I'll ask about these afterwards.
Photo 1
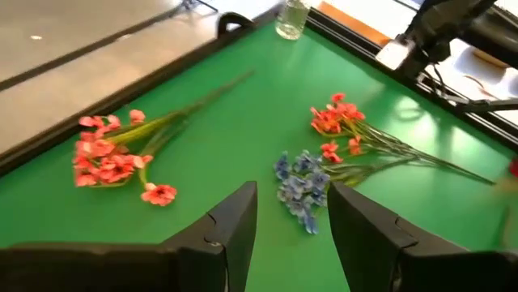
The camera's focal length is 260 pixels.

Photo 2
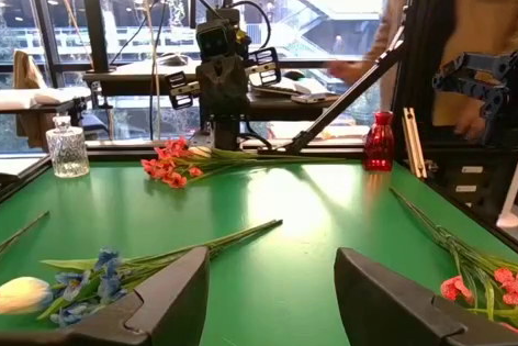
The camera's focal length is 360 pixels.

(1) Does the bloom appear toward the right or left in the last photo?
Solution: left
